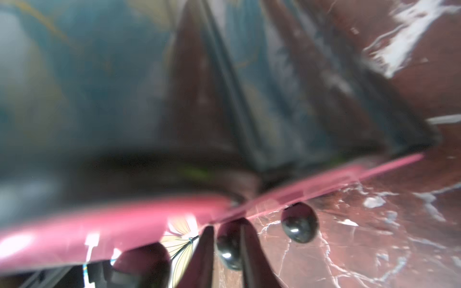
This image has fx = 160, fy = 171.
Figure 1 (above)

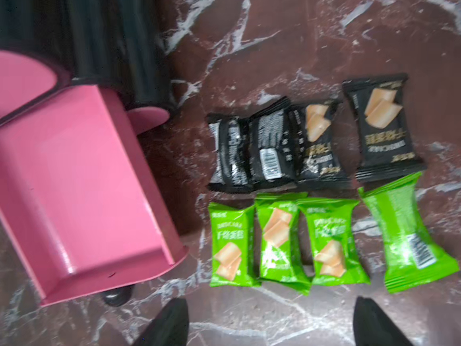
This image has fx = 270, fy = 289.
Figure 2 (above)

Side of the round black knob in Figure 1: right.
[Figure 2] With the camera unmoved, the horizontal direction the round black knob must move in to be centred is right.
